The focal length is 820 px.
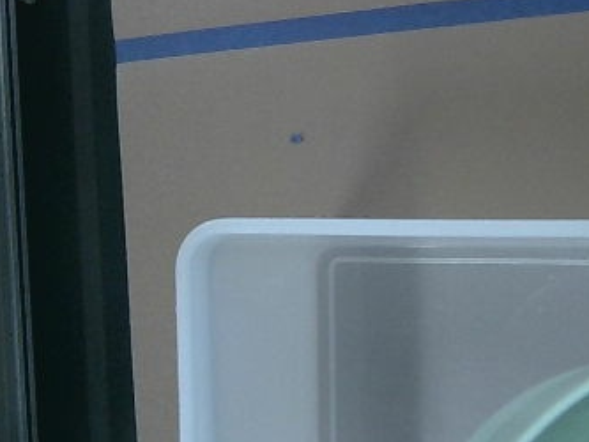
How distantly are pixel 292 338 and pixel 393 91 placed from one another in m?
0.106

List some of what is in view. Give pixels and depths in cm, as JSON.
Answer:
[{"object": "box", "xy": [250, 434], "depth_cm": 33.6}]

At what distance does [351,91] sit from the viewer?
32.4cm

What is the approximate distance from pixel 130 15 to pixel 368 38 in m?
0.104

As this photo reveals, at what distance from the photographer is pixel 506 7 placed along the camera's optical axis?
30.5cm

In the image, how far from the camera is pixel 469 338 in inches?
12.15

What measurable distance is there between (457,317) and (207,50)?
149 millimetres

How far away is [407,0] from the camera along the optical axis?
12.46 inches

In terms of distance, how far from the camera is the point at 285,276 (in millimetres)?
330

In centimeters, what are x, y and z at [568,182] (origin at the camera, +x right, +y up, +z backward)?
(10.2, 1.4, -29.8)

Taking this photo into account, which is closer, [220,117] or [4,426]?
[220,117]

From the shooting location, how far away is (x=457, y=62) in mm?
311

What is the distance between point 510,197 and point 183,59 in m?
0.146

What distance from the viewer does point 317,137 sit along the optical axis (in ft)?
1.079

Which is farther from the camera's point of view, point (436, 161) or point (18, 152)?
point (18, 152)

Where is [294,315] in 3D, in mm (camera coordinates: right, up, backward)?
(0, -38, -330)

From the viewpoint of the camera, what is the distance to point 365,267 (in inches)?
12.64

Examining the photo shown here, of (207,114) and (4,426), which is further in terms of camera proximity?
(4,426)
